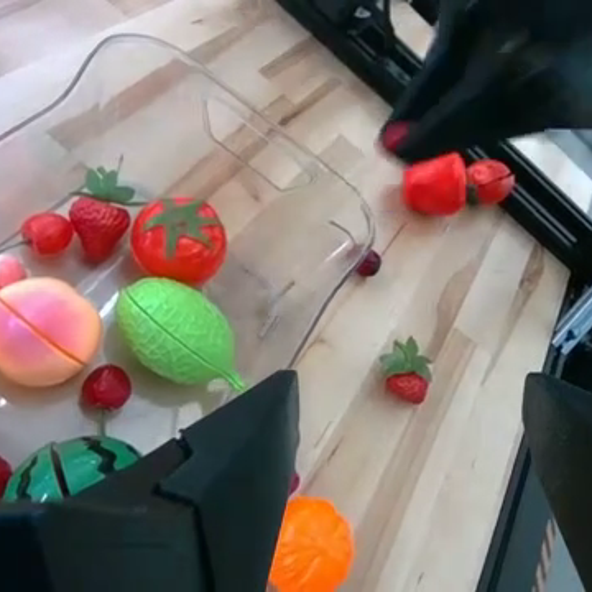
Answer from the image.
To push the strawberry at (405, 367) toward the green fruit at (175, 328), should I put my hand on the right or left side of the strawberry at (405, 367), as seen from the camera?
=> right
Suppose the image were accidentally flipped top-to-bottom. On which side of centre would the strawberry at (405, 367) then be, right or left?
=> right
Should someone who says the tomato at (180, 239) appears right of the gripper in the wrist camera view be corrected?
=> yes
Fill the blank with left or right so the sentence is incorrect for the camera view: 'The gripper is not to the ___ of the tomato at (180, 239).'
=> right
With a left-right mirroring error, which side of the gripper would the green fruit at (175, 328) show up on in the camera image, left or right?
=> right
